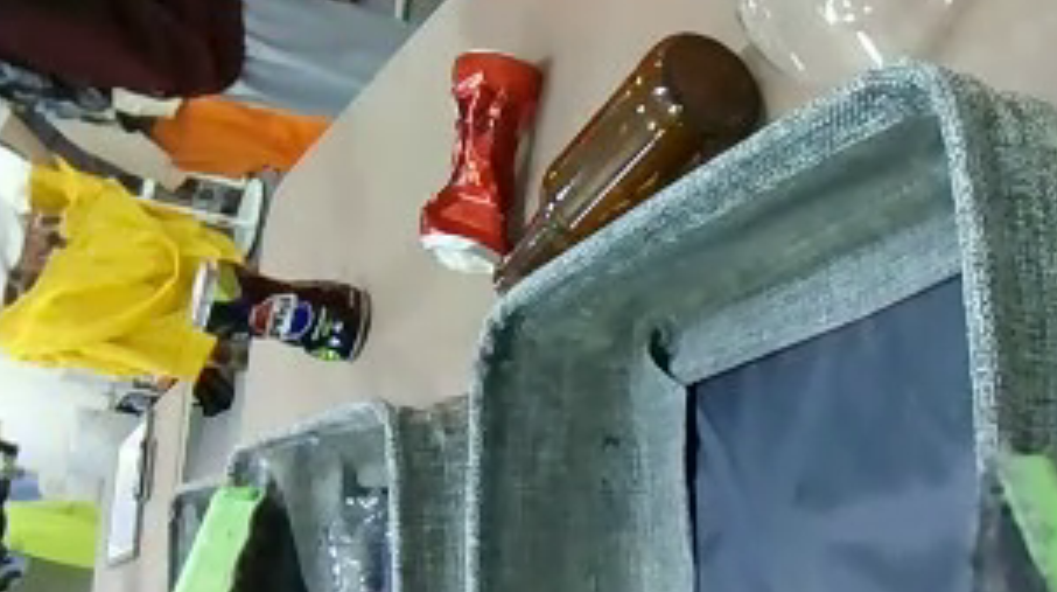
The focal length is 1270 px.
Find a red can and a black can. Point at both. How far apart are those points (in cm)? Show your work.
Red can: at (488, 155), depth ~ 72.4 cm
Black can: at (292, 320), depth ~ 95.8 cm
Offset in the image plane ~ 21.4 cm
Depth offset = 95.8 - 72.4 = 23.4 cm
Straight-line distance = sqrt(offset in the image plane**2 + depth offset**2) = sqrt(21.4**2 + 23.4**2) = 31.7 cm
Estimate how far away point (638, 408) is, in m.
0.54
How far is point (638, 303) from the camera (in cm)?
50.9
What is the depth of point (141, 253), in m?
2.66
